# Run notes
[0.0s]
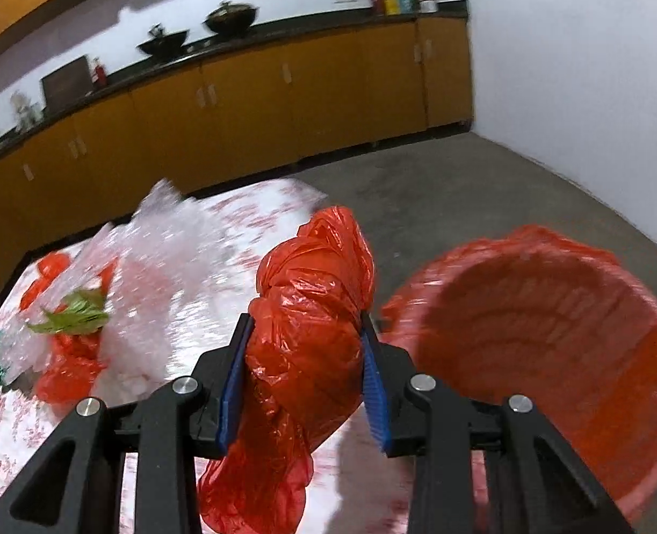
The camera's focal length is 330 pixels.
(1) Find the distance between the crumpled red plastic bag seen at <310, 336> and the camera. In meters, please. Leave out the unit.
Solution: 0.10
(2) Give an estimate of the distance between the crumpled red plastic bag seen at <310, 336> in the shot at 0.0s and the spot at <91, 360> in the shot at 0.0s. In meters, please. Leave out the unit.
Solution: 0.23
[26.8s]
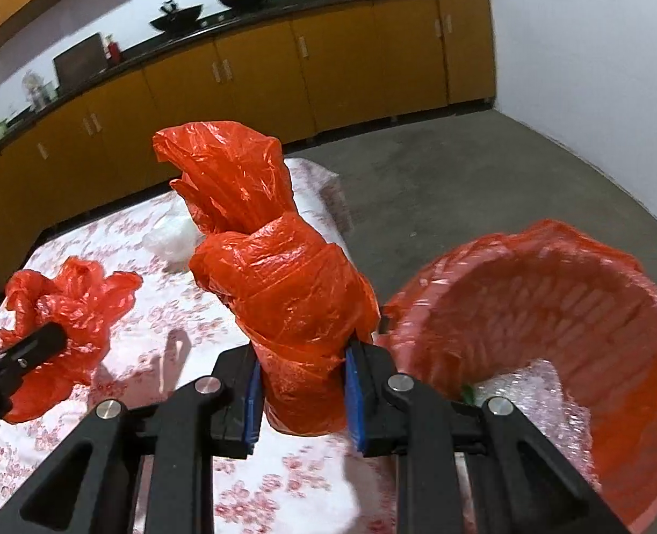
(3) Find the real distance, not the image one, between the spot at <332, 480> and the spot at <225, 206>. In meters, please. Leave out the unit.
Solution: 0.16
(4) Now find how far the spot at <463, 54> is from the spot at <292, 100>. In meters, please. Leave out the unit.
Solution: 1.01
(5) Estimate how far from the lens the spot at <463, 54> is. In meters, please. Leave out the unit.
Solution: 1.46
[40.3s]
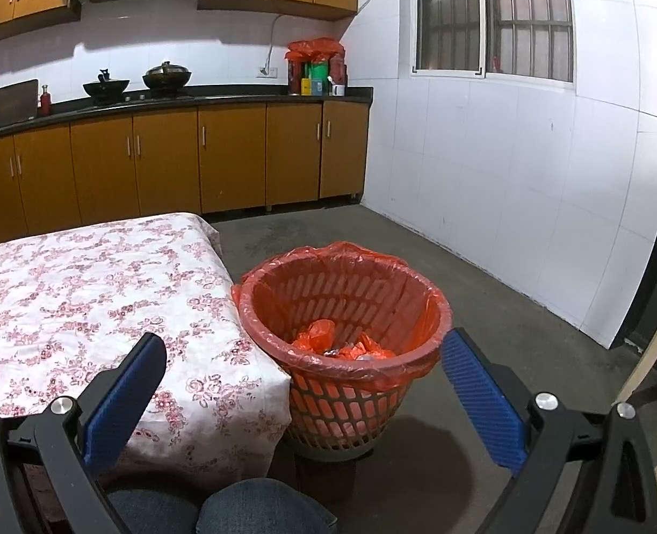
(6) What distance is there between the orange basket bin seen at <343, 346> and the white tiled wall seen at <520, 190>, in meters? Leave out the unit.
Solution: 1.21
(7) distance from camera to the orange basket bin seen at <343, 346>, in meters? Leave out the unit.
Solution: 0.60
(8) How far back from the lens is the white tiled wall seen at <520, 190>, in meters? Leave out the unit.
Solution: 1.31
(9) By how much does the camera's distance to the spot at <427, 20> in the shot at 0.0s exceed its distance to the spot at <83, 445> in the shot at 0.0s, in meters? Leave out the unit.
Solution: 1.33
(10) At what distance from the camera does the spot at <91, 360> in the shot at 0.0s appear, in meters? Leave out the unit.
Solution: 0.22
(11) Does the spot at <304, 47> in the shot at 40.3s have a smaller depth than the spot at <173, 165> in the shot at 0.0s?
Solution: No.
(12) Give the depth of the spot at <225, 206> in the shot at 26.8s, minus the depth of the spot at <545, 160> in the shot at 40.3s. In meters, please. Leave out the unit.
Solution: -1.04
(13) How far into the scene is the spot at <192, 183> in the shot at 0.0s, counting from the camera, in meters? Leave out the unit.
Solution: 1.61
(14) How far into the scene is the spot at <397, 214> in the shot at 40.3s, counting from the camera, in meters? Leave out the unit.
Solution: 2.13
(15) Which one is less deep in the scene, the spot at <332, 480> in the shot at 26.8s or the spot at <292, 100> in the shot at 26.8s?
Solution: spot at <332, 480> in the shot at 26.8s
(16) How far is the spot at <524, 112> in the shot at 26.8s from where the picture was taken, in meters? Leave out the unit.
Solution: 1.48
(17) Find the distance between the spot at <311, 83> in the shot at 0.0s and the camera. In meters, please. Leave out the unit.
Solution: 1.47
